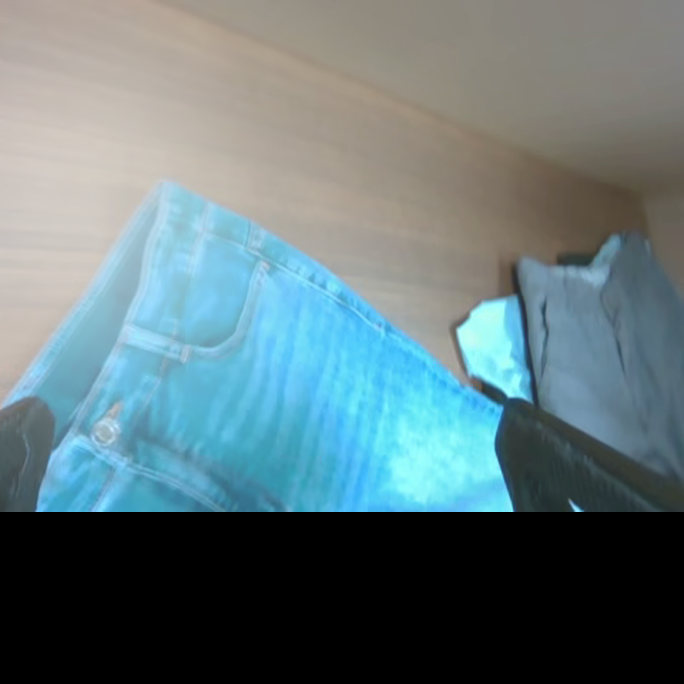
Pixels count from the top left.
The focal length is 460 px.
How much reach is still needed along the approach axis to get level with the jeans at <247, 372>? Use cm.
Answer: approximately 21.8 centimetres
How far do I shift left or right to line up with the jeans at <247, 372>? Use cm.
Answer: 2.4 centimetres to the left
